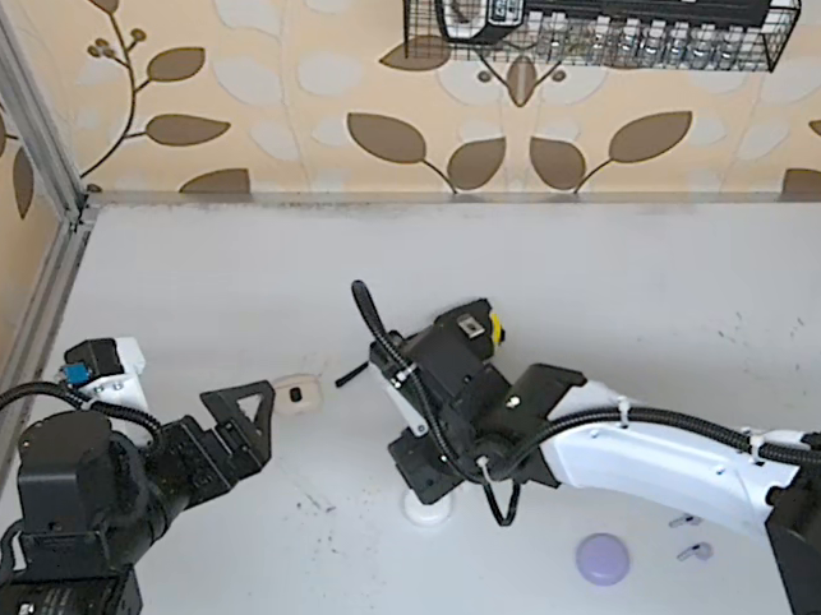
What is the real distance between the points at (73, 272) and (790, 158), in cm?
91.7
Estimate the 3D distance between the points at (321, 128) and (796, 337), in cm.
62.5
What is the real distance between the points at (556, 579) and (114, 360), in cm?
46.3
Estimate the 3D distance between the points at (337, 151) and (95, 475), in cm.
69.5
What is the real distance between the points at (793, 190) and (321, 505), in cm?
74.9
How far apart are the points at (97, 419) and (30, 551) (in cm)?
8.8
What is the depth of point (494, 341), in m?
1.05
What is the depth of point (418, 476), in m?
0.81
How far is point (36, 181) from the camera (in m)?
1.20
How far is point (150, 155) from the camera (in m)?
1.21
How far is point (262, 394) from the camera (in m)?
0.75
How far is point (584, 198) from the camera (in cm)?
125.9
